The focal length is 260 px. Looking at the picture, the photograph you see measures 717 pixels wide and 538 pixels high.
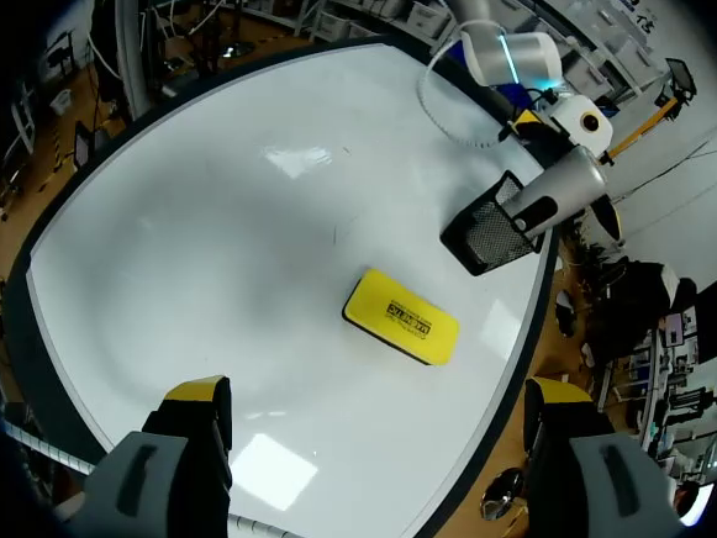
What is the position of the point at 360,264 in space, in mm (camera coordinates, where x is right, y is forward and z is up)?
(2, 261, 4)

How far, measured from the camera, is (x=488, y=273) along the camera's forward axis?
310 millimetres

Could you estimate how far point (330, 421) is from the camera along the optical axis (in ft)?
0.659

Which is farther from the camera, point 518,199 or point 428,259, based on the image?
point 428,259

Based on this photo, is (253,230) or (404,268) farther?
(404,268)

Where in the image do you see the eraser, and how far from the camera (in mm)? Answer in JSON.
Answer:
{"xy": [401, 316], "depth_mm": 221}

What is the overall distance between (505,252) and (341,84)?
14.60 inches

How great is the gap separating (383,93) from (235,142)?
276 mm

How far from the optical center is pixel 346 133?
320mm

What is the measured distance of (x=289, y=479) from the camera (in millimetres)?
169

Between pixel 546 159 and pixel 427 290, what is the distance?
60.4cm

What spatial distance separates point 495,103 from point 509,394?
726 mm

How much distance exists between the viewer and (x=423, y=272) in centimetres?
28.0

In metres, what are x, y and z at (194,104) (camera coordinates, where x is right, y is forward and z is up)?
(-0.246, 0.267, 0.238)

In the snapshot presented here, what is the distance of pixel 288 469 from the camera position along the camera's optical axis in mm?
173

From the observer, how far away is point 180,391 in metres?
0.070

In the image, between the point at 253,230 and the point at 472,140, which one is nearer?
the point at 253,230

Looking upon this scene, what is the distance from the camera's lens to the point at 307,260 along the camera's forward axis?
0.246 metres
